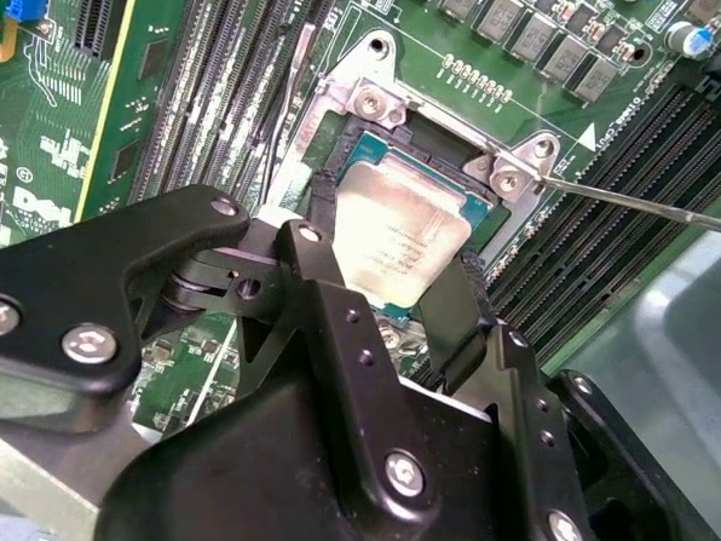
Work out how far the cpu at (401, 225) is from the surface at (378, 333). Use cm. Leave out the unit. 6.7
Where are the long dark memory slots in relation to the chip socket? The memory slots are on both sides of the socket.
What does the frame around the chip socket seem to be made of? Silvery metal
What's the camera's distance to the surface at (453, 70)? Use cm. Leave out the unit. 13.2
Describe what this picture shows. A black robotic gripper is reaching over a green circuit board, with its fingers at a square computer chip in a socket surrounded by long memory slots.
